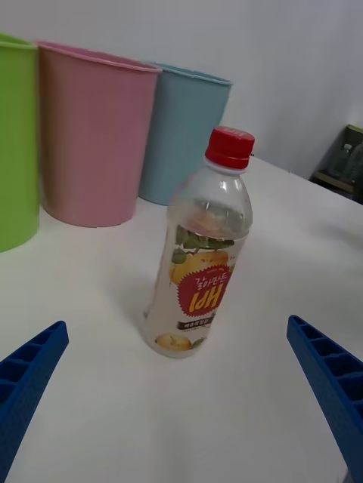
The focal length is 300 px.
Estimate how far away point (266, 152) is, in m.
1.076
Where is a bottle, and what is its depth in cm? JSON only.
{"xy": [207, 225], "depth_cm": 21.3}
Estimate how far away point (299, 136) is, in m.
1.168
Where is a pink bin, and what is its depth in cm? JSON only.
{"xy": [94, 123], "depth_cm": 36.5}
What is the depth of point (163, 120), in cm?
47.5
